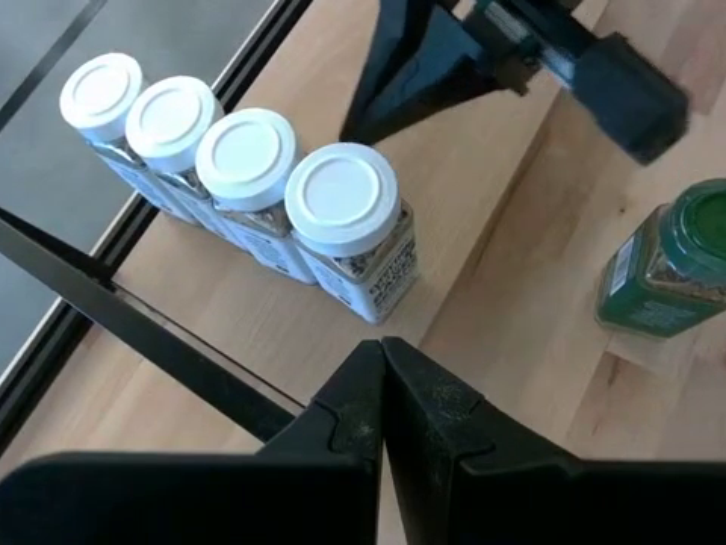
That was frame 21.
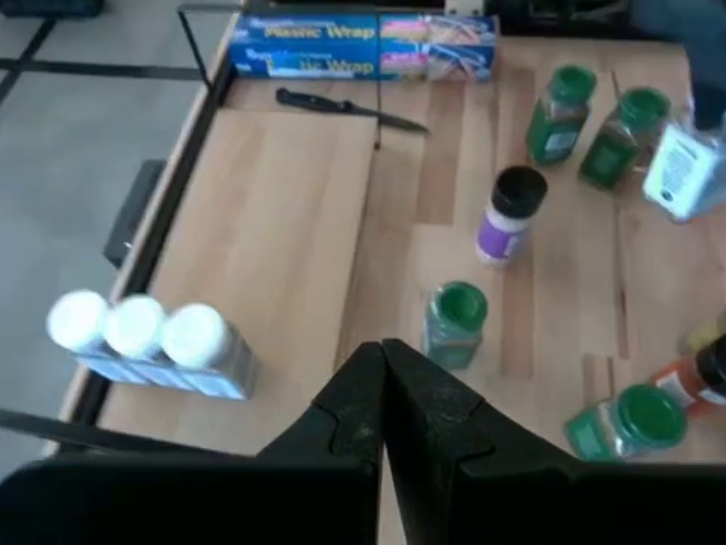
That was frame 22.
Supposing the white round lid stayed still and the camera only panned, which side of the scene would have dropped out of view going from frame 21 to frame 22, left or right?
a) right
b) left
b
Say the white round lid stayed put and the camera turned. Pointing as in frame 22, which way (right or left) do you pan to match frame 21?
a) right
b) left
b
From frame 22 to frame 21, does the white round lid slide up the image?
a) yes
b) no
a
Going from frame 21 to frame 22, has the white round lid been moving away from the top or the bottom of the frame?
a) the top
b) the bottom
a
